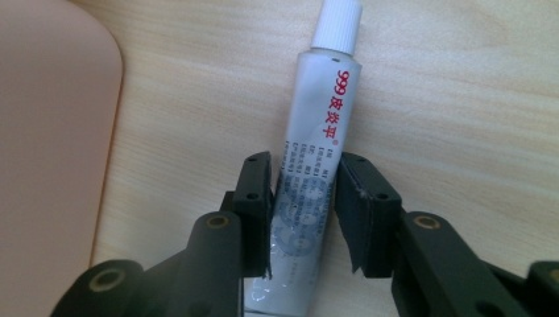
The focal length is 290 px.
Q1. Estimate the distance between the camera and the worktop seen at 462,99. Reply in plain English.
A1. By my estimate, the worktop seen at 462,99 is 10.1 cm from the camera.

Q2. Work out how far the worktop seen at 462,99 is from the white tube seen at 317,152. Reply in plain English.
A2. The distance separating the worktop seen at 462,99 and the white tube seen at 317,152 is roughly 6.0 cm.

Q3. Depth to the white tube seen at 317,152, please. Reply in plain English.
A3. The camera is separated from the white tube seen at 317,152 by 8.5 cm.

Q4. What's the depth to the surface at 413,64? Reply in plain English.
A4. Seen from the camera, the surface at 413,64 lies at a depth of 10.2 cm.

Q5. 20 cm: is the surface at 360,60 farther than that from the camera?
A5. Nope

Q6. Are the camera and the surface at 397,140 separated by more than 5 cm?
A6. Yep

